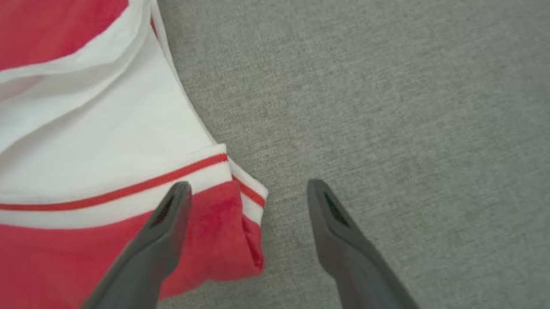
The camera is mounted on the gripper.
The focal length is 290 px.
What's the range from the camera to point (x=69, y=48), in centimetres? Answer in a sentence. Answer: In camera coordinates, point (x=69, y=48) has a depth of 13.9 centimetres.
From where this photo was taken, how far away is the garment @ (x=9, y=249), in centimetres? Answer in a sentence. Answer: Relative to the camera, the garment @ (x=9, y=249) sits at a depth of 11.7 centimetres.
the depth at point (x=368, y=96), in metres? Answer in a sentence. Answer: From the viewpoint of this photo, point (x=368, y=96) is 0.136 metres away.
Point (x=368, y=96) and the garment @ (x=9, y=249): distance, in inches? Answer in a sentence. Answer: The vector from point (x=368, y=96) to the garment @ (x=9, y=249) has a length of 7.1 inches.
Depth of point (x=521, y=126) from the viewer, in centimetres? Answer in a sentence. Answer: The depth of point (x=521, y=126) is 13.4 centimetres.
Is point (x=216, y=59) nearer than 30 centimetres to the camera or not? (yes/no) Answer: Yes.
